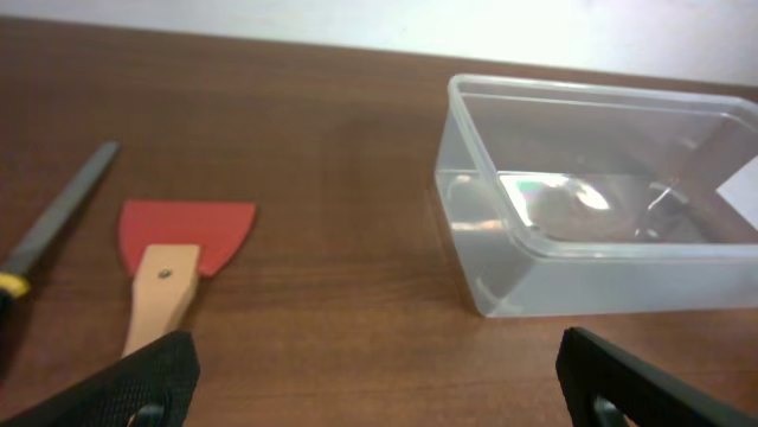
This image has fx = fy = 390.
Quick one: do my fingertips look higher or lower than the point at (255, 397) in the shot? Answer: higher
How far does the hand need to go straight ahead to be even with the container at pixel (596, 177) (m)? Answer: about 0.32 m
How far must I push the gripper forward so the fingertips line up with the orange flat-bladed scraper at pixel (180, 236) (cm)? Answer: about 17 cm
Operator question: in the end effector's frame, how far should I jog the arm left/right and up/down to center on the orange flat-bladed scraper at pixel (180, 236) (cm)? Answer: 15 cm left, then 7 cm down
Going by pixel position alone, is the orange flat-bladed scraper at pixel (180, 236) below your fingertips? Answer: no
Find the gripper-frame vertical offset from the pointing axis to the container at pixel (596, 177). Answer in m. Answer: 0.07 m down
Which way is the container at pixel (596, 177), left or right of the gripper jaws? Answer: right
